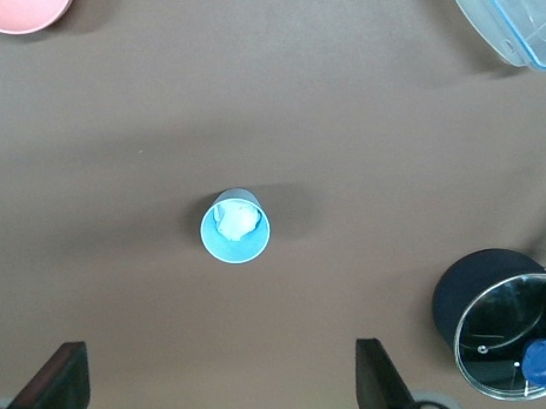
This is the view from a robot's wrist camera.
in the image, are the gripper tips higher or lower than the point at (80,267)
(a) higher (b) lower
b
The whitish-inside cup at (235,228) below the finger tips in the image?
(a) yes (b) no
b
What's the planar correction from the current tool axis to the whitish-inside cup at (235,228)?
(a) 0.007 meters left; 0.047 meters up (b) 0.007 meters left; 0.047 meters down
b
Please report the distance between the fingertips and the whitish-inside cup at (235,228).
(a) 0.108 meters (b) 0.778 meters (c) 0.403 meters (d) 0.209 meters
c
